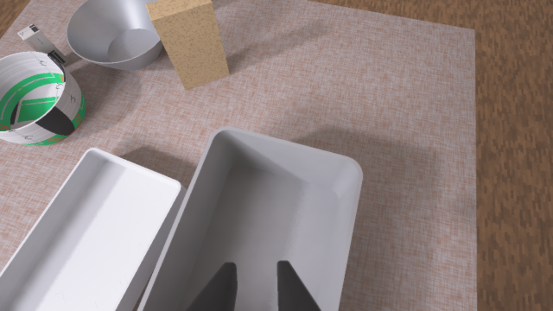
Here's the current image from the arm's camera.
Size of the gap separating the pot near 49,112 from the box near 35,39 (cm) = 1.7 centimetres
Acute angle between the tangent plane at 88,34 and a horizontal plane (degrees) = 59 deg
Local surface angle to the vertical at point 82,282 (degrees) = 90 deg
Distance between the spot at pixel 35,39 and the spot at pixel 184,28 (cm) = 20.0 centimetres
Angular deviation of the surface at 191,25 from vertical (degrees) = 0 deg
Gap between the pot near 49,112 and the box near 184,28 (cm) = 11.3 centimetres
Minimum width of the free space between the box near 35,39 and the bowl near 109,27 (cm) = 2.4 centimetres
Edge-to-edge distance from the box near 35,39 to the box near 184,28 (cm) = 15.5 centimetres
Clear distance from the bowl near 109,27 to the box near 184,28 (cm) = 2.1 centimetres
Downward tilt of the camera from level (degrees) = 68 deg
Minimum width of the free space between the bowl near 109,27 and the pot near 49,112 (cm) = 2.0 centimetres
